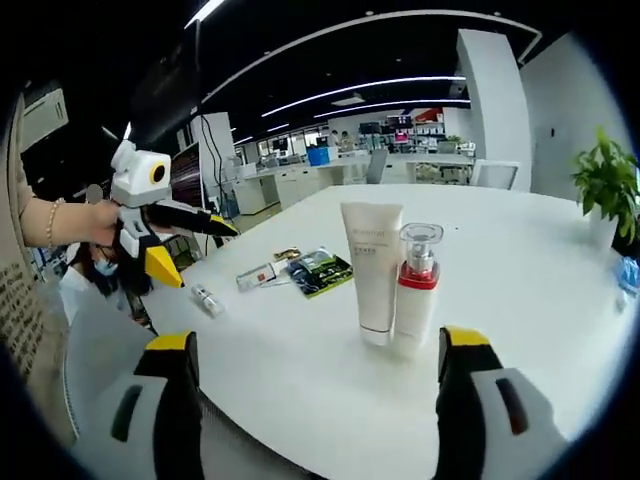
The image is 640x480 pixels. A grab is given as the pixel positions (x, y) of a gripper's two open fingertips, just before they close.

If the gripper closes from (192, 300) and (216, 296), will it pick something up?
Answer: Yes

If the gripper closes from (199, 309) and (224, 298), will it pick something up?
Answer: Yes

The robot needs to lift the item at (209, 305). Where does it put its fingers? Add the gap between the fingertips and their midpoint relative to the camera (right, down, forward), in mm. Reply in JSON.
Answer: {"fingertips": [[195, 307], [219, 294]], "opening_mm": 64, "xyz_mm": [-234, 130, 391]}

